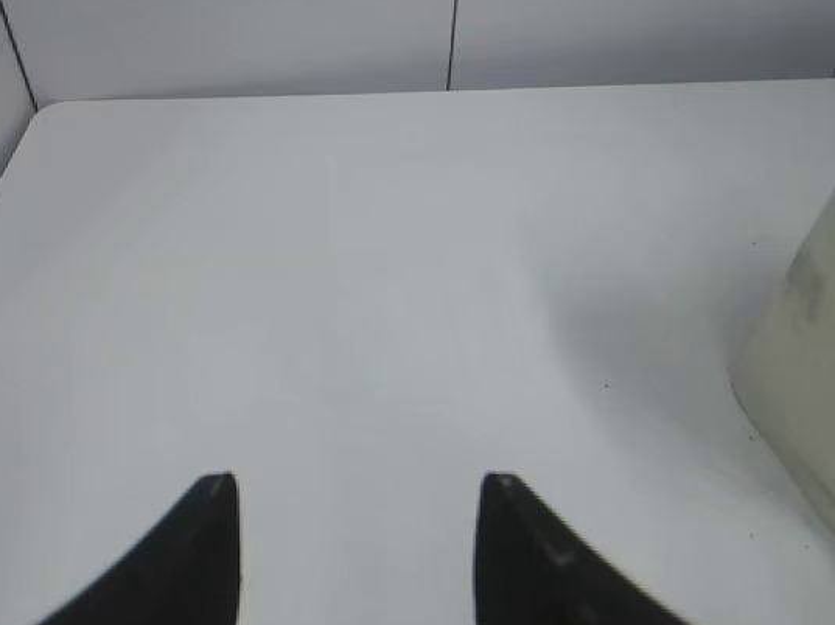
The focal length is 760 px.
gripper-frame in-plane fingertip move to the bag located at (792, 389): 0.221 metres right, 0.095 metres down
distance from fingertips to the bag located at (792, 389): 0.345 metres
